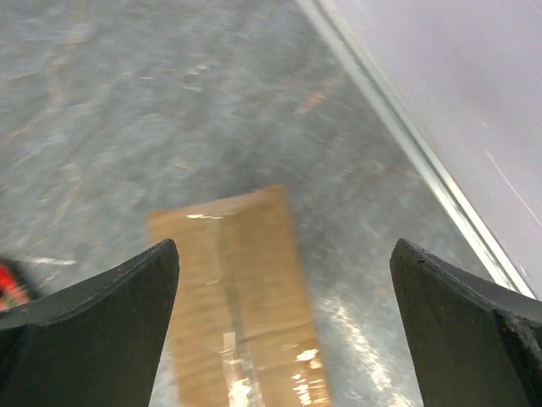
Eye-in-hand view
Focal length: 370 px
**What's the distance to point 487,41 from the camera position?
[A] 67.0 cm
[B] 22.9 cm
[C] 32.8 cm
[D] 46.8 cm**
[B]

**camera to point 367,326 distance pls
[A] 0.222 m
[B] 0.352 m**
[B]

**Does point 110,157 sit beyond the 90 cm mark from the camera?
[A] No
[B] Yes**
[A]

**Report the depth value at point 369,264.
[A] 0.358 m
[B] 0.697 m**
[A]

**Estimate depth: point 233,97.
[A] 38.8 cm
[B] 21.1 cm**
[A]

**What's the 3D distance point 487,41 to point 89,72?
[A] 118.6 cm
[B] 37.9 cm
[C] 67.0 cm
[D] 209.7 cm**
[B]

